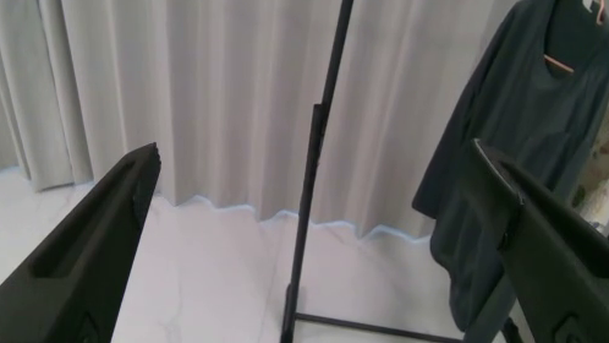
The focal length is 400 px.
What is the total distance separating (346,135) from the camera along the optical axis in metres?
1.542

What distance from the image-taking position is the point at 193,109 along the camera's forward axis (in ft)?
4.941

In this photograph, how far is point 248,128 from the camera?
1.567m

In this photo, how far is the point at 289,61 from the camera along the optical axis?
4.607 feet

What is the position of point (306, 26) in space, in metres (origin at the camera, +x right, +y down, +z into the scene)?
(0.004, -0.495, 1.350)

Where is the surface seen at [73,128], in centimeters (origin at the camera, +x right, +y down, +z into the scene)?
(-94.2, -17.7, 154.7)

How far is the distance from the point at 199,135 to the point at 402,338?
3.411ft

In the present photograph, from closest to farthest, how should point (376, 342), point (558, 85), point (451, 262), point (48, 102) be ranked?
point (558, 85), point (451, 262), point (376, 342), point (48, 102)

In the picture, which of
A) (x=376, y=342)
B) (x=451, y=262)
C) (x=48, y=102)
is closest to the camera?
(x=451, y=262)

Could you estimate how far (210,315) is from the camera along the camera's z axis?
4.102ft

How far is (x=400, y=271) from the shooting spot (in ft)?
5.107

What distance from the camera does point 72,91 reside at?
1.473 m

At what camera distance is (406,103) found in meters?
1.434

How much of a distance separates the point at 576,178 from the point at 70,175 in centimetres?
177.0

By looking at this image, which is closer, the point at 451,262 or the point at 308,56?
the point at 451,262

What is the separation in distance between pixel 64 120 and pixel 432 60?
4.648ft

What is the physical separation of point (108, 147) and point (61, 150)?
0.215 m

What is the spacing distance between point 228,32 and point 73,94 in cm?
67.6

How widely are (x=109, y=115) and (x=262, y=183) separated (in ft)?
2.169

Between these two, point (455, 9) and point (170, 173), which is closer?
point (455, 9)

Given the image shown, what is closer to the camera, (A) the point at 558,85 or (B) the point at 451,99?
(A) the point at 558,85

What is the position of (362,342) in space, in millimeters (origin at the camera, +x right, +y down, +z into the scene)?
(178, 534, 1256)

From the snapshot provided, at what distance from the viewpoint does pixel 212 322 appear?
4.032 feet
